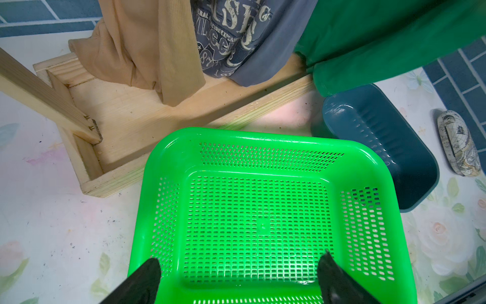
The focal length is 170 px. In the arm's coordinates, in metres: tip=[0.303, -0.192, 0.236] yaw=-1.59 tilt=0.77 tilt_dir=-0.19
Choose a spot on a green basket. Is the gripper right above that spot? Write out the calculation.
Green basket: at (250, 201)
Spot straight below the gripper: (217, 231)
Offset right in the image ~ 0.060 m
Offset up in the image ~ 0.049 m
Image right, in the arm's axes = (cos(yaw), sin(yaw)) = (cos(-1.59), sin(-1.59)) = (-0.019, -1.000)
Image up, in the arm's axes = (-sin(yaw), cos(yaw)) = (1.000, -0.019)
Move = offset right * image right + offset up * image up = 0.060 * (-0.019, -1.000) + 0.049 * (1.000, -0.019) = (0.048, -0.061) m
Target = tip + move = (0.303, -0.192) + (0.048, -0.061) = (0.351, -0.253) m
Distance to move = sqrt(0.048**2 + (-0.061)**2) = 0.078 m
Lined up (within 0.02 m)? 0.078 >= 0.02, so no
